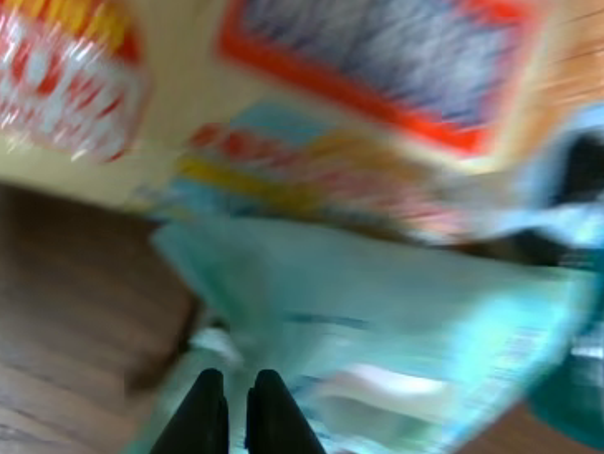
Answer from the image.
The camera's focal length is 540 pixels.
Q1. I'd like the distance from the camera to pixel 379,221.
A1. 0.139 m

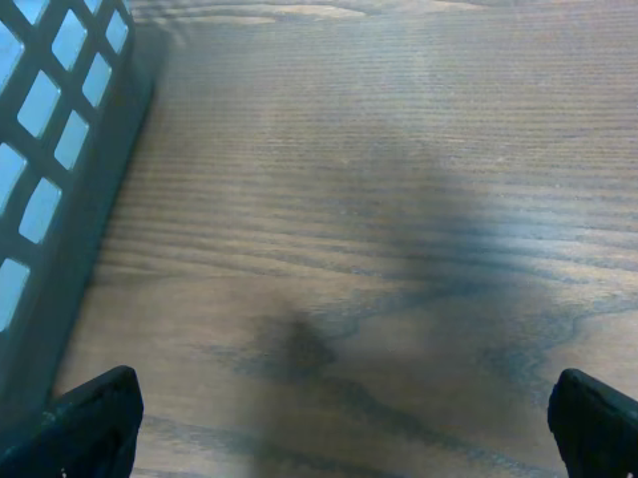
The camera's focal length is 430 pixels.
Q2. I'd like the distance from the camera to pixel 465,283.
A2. 0.182 m

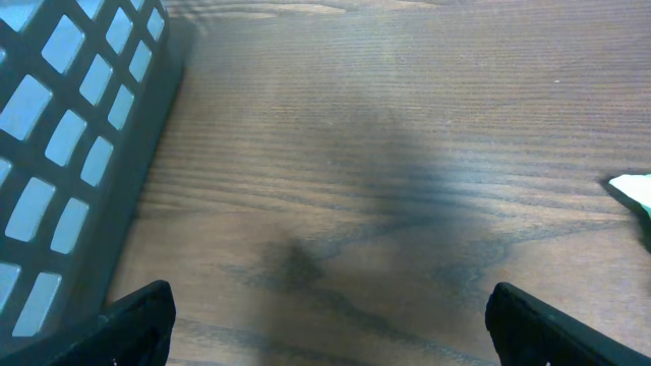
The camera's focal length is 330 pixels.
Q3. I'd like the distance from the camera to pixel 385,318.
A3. 0.166 m

